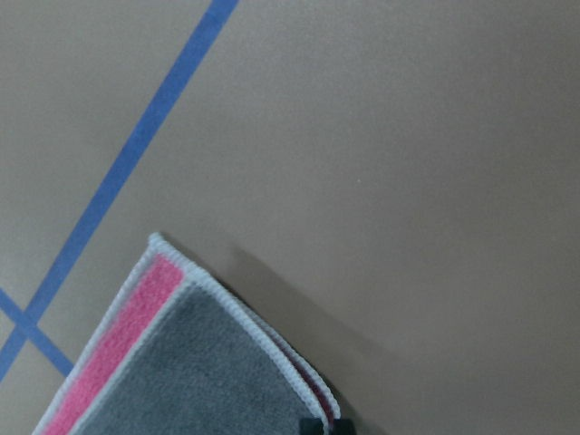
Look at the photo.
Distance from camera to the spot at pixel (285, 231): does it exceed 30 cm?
no
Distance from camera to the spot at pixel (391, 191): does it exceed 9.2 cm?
yes
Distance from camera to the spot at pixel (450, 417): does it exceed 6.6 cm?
yes
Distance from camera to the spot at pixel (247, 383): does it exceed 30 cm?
no
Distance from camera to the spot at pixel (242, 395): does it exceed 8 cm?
yes
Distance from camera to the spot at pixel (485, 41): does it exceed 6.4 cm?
yes
